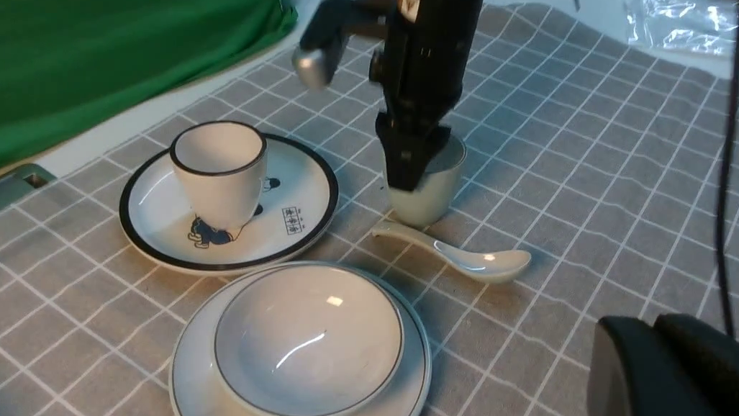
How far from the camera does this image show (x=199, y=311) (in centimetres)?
48.9

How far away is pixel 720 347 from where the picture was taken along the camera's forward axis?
0.321ft

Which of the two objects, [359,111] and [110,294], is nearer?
[110,294]

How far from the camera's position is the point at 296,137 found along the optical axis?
69.3 centimetres

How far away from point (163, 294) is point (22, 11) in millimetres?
297

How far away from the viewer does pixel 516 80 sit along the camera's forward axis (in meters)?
0.797

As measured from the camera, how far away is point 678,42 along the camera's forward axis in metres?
0.885

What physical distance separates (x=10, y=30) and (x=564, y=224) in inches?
21.03

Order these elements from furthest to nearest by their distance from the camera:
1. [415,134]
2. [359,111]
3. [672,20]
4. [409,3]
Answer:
1. [672,20]
2. [359,111]
3. [415,134]
4. [409,3]

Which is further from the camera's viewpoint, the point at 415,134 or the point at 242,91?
the point at 242,91

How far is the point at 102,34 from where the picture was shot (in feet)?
2.196

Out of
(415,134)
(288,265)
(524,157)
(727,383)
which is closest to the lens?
(727,383)

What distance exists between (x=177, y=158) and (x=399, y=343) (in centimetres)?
23.0

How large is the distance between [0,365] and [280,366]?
0.198 metres

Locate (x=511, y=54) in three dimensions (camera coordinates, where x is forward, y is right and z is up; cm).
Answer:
(84.6, 18.6, 20.2)

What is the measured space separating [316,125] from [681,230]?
383 mm

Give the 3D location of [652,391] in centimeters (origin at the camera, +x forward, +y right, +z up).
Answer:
(9.0, 3.9, -2.6)

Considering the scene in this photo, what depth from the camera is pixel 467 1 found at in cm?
40.8

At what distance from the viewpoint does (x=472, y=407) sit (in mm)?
458

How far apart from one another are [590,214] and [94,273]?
444 millimetres

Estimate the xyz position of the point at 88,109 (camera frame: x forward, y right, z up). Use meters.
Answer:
(0.687, -0.291, 0.102)

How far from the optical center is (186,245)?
55.6 centimetres

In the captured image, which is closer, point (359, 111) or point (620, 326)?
point (620, 326)
